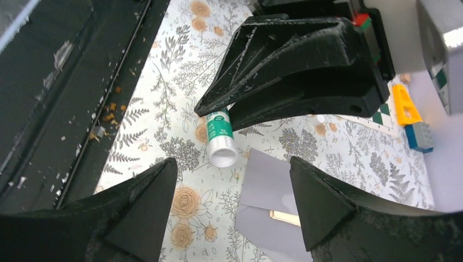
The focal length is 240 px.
[INFO] end effector lateral offset to the glue stick at [222, 152]: 0.007 meters to the left
[INFO] the glue stick at [222, 152] depth from viewpoint: 0.159 meters
[INFO] measured depth of the pale lavender envelope at [275, 236]: 0.354 meters
[INFO] lateral gap to the pale lavender envelope at [275, 236]: 0.064 meters to the right
